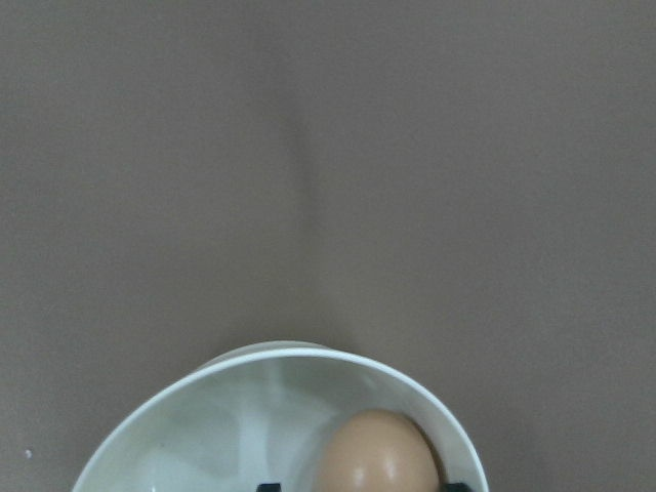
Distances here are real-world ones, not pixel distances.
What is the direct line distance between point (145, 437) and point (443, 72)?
About 16.4 cm.
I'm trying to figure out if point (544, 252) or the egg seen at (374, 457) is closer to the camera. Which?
The egg seen at (374, 457).
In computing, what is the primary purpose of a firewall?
To filter network traffic and block unauthorized access.
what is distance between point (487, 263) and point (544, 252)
About 2.2 cm.
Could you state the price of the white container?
That cannot be determined from the photo.
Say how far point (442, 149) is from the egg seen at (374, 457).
About 10.8 cm.
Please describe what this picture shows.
The picture shows a brown egg in a white bowl-like container resting on a plain grey-brown surface, with two small dark tips visible at the bottom edge.
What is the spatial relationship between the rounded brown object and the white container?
The rounded brown object is inside the white container.
